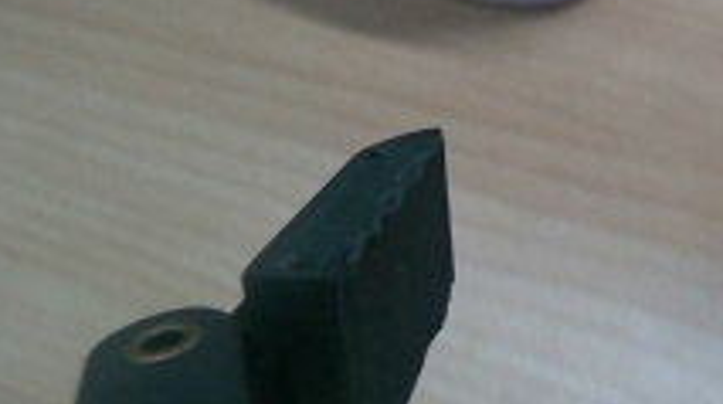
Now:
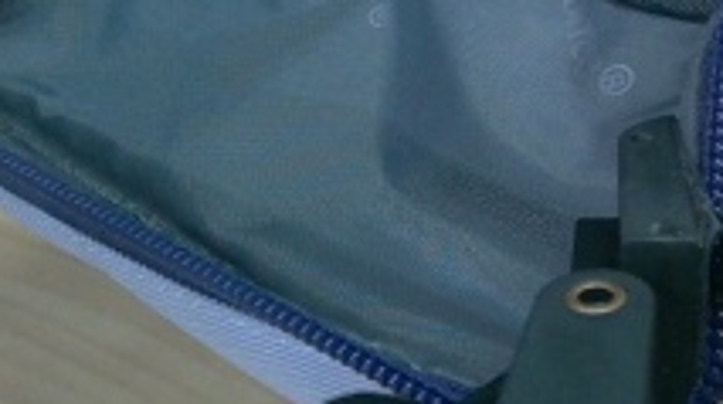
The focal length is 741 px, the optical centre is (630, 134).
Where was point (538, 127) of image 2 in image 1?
out of view
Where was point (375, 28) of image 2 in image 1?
out of view
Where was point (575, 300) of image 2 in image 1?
on the gripper
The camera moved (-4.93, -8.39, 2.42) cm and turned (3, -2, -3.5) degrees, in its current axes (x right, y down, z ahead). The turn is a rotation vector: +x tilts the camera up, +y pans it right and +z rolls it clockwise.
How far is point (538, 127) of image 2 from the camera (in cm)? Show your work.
In image 1: out of view, so can't triangulate
Estimated depth ≈ 12.1 cm
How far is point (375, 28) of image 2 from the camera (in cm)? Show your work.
In image 1: out of view, so can't triangulate
Estimated depth ≈ 14.9 cm
